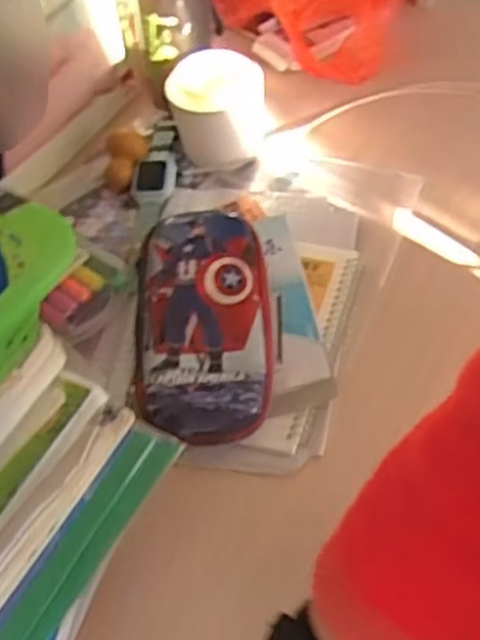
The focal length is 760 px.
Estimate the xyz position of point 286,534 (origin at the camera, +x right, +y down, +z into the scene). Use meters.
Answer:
(0.035, 0.159, 0.553)

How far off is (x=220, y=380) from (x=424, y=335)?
0.183 m

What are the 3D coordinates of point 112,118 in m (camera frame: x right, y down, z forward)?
(-0.136, -0.216, 0.833)

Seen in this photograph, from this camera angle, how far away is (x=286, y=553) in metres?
0.547

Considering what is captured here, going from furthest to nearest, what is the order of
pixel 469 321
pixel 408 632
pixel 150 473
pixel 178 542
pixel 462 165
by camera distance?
pixel 462 165 > pixel 469 321 > pixel 178 542 > pixel 150 473 > pixel 408 632

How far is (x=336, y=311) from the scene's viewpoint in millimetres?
657

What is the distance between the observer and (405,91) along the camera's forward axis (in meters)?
0.833

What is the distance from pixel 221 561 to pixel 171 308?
0.205 m

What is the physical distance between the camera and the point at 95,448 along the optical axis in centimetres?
47.9

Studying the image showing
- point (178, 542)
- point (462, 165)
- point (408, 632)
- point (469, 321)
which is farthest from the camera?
point (462, 165)

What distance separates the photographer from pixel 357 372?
0.611 metres

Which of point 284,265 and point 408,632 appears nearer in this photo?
point 408,632

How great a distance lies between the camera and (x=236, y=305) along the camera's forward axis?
0.620 m

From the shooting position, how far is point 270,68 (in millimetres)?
894

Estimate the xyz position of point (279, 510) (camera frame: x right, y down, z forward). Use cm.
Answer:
(2.9, 14.3, 56.2)

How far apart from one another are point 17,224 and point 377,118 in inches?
21.38

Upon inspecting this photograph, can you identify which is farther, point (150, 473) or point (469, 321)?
point (469, 321)

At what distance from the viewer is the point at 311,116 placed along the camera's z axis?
2.762 ft

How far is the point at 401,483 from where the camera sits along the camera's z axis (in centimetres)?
31.4

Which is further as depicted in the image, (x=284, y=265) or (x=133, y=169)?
(x=133, y=169)

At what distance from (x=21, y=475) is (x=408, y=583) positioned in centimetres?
24.4

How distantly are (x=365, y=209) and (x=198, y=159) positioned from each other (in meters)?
0.179

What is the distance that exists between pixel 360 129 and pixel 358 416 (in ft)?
1.185
